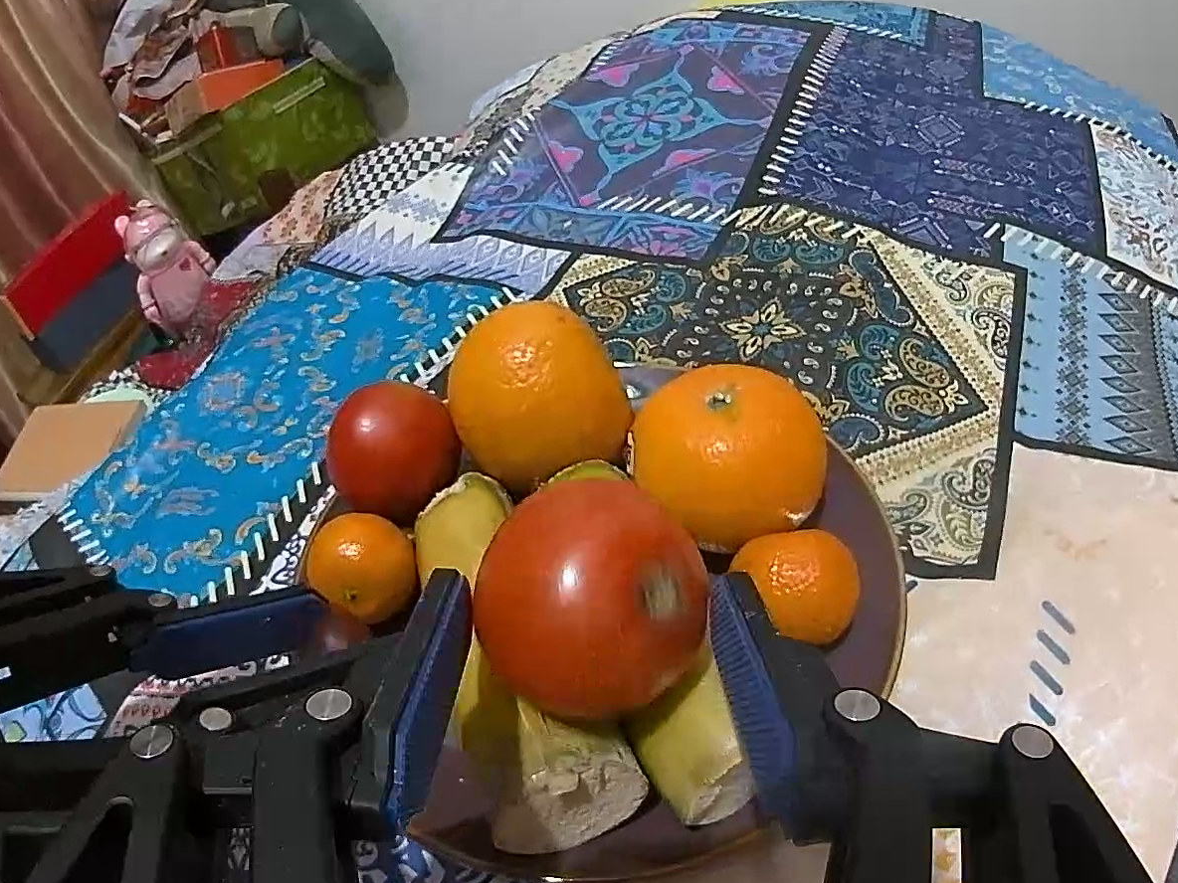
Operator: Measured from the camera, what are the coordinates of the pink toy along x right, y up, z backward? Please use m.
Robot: -0.626, 0.265, -0.763
